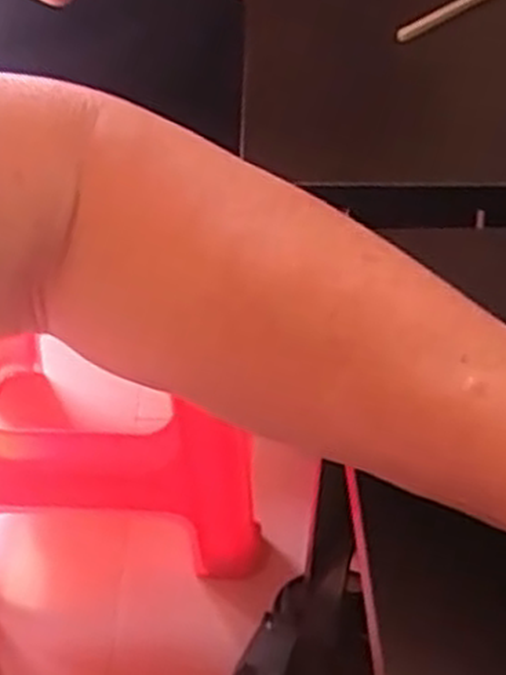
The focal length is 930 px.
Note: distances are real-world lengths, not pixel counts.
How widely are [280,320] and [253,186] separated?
51mm

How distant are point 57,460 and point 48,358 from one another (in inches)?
14.18

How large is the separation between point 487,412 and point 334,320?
2.02 inches

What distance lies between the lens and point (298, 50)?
64.0 centimetres

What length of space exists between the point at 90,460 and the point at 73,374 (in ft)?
1.156

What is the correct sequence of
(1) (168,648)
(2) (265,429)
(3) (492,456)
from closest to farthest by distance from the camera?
(3) (492,456)
(2) (265,429)
(1) (168,648)

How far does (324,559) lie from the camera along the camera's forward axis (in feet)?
2.411

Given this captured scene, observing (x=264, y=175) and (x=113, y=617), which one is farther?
(x=113, y=617)

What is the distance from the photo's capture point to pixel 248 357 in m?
0.294

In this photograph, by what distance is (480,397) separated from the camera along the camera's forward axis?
0.879 feet

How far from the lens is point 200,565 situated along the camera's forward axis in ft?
3.809

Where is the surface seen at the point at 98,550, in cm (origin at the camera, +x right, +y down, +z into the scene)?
(-20.8, 28.6, 124.7)

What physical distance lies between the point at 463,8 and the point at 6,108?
0.431m

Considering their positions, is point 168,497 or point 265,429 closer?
point 265,429

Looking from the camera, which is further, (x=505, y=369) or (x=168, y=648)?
(x=168, y=648)

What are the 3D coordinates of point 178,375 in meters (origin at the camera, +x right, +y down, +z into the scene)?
(-0.025, 0.013, 0.313)

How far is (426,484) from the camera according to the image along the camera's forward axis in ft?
0.972

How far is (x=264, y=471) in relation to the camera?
1.200 m

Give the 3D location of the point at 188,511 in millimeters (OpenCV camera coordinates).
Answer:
(-77, 206, 1104)

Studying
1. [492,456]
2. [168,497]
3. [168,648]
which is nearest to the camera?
[492,456]

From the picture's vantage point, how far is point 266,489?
3.958 ft

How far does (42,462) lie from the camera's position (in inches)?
42.87

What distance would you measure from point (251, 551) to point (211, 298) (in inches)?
37.62
